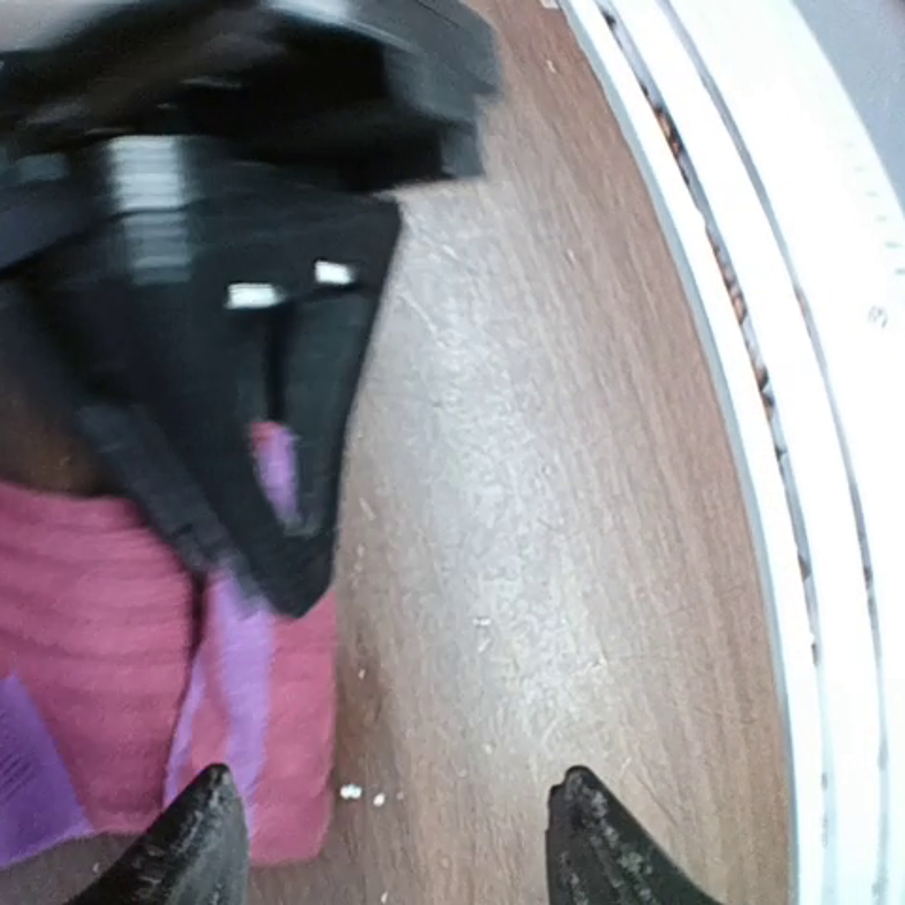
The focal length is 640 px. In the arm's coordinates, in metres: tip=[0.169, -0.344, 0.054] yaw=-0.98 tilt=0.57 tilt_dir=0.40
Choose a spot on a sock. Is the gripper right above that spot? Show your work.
Sock: at (10, 630)
Where the gripper would land: (371, 725)
Error right in the picture ≈ -0.084 m
Error up in the picture ≈ 0.020 m
Picture right, in the arm's axes = (cos(yaw), sin(yaw)) = (cos(-0.98), sin(-0.98)) = (0.557, -0.830)
Picture up, in the arm's axes = (-sin(yaw), cos(yaw)) = (0.830, 0.557)
Move = error right · picture right + error up · picture up = -0.084 · (0.557, -0.830) + 0.020 · (0.830, 0.557) = (-0.030, 0.081) m
New position = tip + move = (0.169, -0.344) + (-0.030, 0.081) = (0.139, -0.263) m
Distance to move = √((-0.030)² + 0.081²) = 0.086 m
Lined up (within 0.02 m)? 0.086 ≥ 0.02, so no
